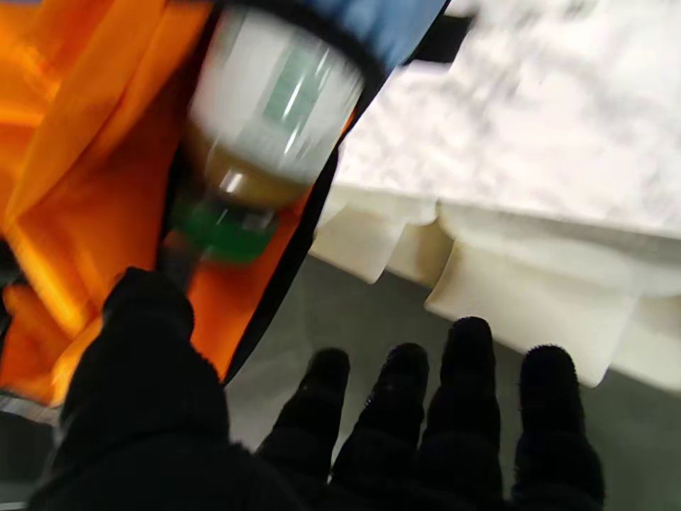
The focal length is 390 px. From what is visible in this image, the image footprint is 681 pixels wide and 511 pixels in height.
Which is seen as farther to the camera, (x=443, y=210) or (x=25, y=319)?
(x=443, y=210)

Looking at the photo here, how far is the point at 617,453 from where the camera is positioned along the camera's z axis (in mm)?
497

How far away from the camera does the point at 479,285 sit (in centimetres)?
69.0

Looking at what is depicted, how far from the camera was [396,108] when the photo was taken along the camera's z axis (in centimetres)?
36.2

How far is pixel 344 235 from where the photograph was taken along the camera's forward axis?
2.974ft

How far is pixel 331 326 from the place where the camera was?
31.79 inches

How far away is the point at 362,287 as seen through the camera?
818 mm

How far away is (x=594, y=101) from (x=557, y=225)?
1.375 feet

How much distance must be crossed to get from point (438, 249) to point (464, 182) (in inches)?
12.79

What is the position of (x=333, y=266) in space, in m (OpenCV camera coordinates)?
(-0.014, 0.026, 0.874)

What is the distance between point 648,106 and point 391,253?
24.07 inches

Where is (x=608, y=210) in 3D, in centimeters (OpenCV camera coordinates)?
(26.1, -4.4, 36.6)

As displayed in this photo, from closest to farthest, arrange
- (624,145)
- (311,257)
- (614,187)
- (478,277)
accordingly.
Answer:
(624,145), (614,187), (478,277), (311,257)

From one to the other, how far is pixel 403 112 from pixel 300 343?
0.59 m

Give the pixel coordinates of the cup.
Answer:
[272,107]

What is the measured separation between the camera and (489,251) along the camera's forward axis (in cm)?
70.0

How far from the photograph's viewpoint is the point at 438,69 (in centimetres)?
28.2

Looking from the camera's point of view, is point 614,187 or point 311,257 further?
point 311,257
